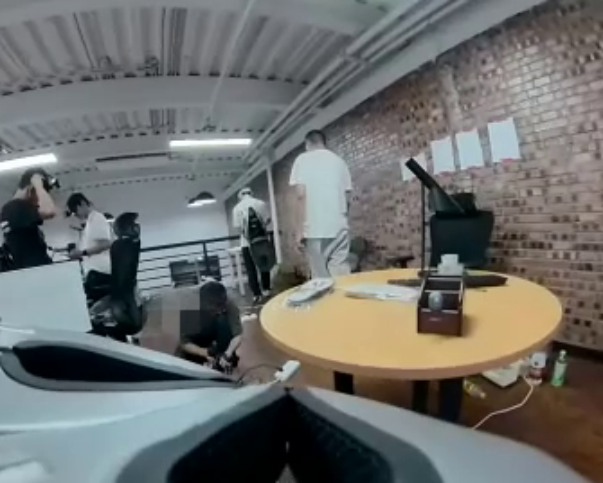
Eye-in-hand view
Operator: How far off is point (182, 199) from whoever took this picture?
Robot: around 516 cm
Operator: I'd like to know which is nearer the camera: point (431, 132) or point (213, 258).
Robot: point (431, 132)
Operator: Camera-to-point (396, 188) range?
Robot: around 276 cm
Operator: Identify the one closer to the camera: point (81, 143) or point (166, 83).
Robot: point (166, 83)
